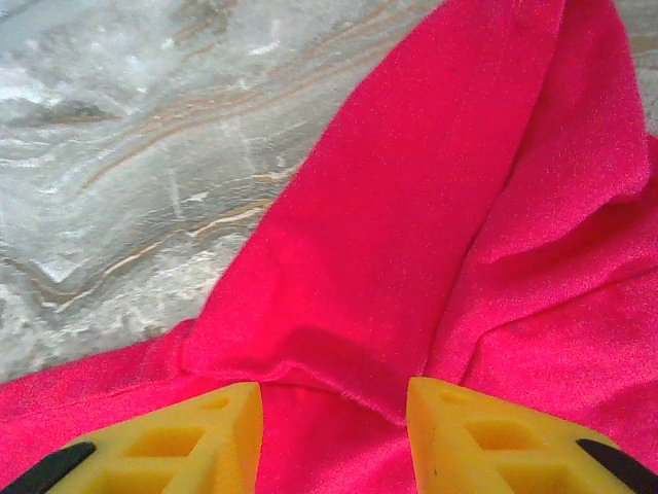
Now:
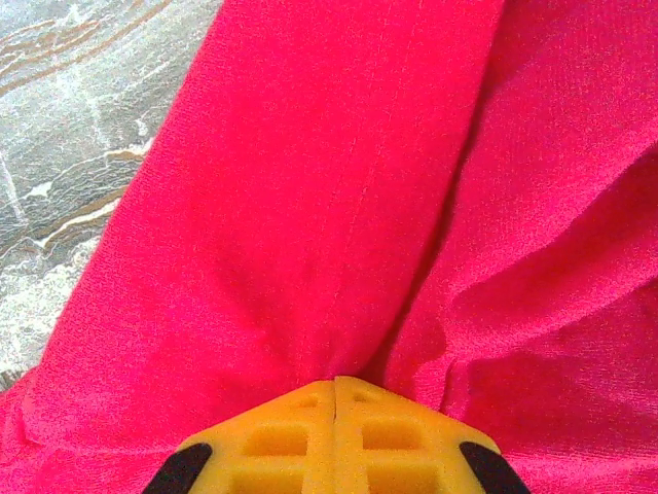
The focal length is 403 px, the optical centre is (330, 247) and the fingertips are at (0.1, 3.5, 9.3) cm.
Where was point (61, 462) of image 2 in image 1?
[203, 384]
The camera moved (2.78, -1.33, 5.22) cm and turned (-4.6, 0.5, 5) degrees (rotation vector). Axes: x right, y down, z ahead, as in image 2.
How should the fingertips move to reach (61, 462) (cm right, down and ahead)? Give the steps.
Match in image 1: (203, 384)
Lens distortion: small
Without the rotation = (203, 384) rotated by (4.6, -0.5, -5) degrees = (213, 359)
Shift in x = 213 - 61 = 152 px
Pixels from centre = 213 - 330 = -117 px
Depth = (focal length * move right - pixels from centre * move ahead) / shift = (403 * 2.78 - (-117) * 5.22) / 152 = (1120.34 - (-610.74)) / 152 = 1731.08 / 152 = 11.4 cm
Right of the camera = (x - centre x) * depth / focal length = (61 - 330) * 11.4 / 403 = -7.6 cm
Down from the camera = (y - centre y) * depth / focal length = (462 - 247) * 11.4 / 403 = 6.1 cm
Offset = (right, down, depth) - fingertips = (-7.6, 6.1, 11.4) - (0.1, 3.5, 9.3) = (-7.7, 2.6, 2.1) cm
Would closing now pinch that exact spot? no
